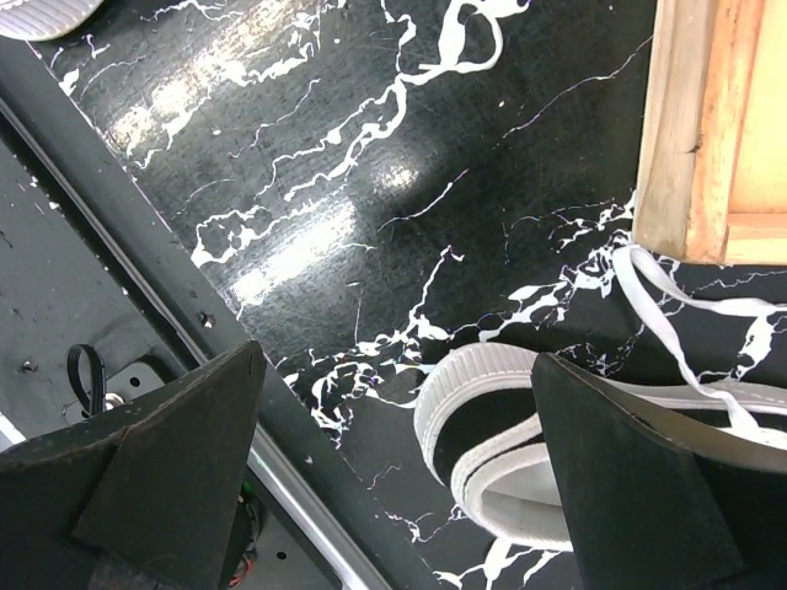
finger-to-shoe @ (x=480, y=435) gap	8 cm
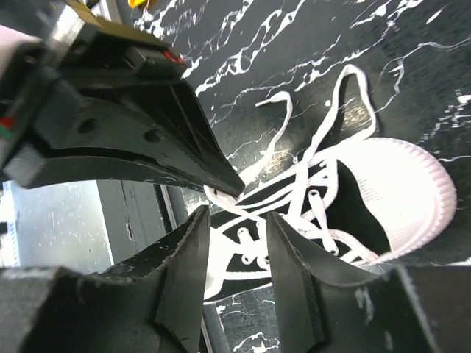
finger-to-shoe @ (x=372, y=198) gap	10 cm
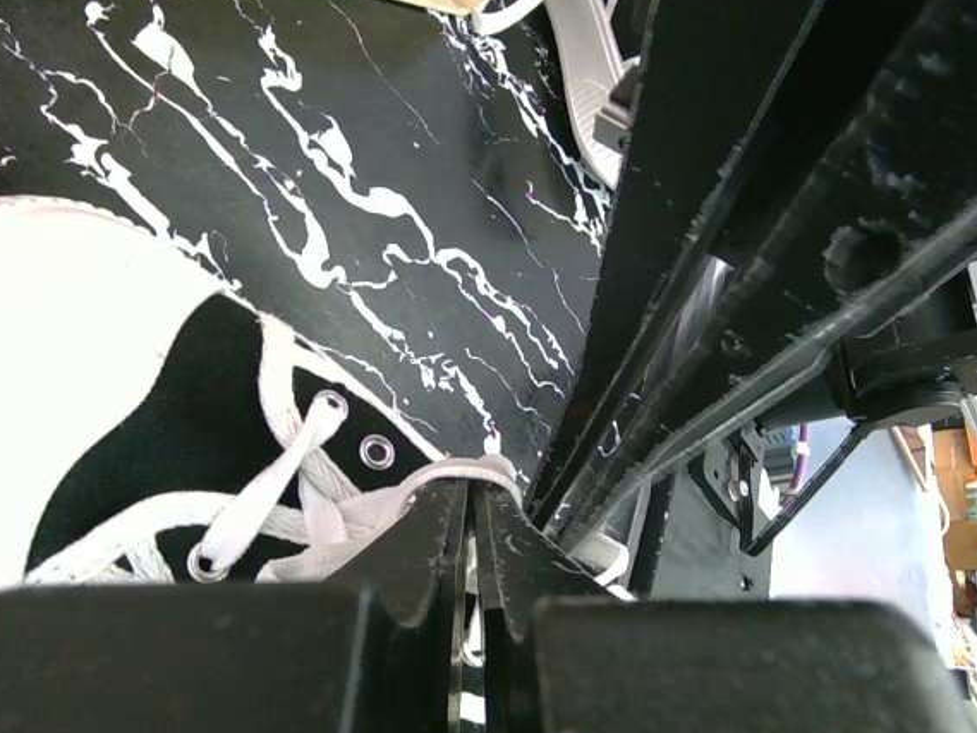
finger-to-shoe @ (x=141, y=430) gap	7 cm
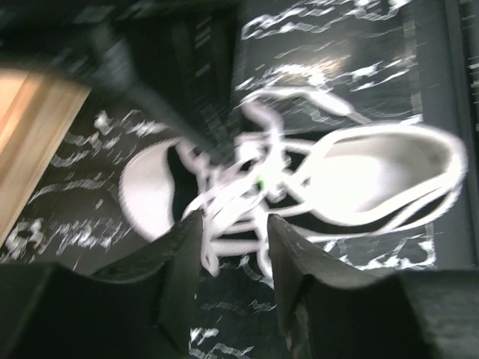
finger-to-shoe @ (x=393, y=177) gap	12 cm
